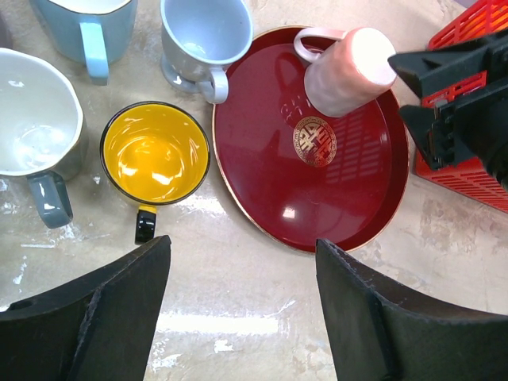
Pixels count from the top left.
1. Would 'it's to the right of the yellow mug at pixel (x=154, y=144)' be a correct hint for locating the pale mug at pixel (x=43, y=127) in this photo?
no
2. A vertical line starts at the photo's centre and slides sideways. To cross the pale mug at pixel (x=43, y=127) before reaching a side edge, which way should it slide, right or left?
left
